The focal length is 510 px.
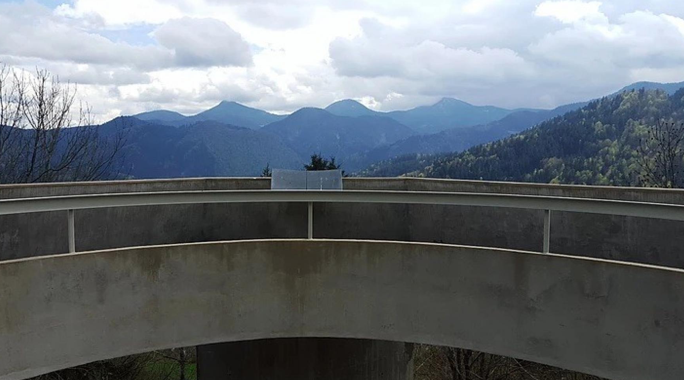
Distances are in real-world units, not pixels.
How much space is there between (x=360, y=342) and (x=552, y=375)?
10.8 meters

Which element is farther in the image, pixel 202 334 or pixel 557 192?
pixel 557 192

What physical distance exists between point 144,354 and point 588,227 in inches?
548

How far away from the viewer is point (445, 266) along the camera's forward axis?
5599 mm

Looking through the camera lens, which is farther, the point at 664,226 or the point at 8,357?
the point at 664,226

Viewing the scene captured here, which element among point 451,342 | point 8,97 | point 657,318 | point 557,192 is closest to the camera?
point 657,318

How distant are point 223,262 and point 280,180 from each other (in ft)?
12.5

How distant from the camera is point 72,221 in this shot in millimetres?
5063

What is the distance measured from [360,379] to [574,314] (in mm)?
3148

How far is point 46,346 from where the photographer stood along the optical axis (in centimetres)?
503

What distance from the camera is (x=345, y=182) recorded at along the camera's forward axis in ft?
32.9

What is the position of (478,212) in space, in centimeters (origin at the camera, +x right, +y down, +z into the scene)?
(215, 35, 813)

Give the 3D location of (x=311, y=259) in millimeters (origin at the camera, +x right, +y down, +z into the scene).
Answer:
(-346, 786, 5811)

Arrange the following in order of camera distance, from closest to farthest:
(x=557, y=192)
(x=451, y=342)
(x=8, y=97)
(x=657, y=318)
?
(x=657, y=318), (x=451, y=342), (x=557, y=192), (x=8, y=97)

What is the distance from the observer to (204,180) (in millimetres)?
9408

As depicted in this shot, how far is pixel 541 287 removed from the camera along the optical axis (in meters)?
5.24

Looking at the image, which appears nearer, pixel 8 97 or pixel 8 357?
pixel 8 357

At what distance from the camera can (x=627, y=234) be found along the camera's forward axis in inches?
271

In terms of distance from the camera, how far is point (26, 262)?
16.2 feet

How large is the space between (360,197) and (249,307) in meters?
1.81

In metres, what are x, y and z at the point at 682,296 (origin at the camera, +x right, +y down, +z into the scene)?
(3.01, 0.95, 4.57)

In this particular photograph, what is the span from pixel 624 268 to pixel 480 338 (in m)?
1.60

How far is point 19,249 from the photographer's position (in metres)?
6.69
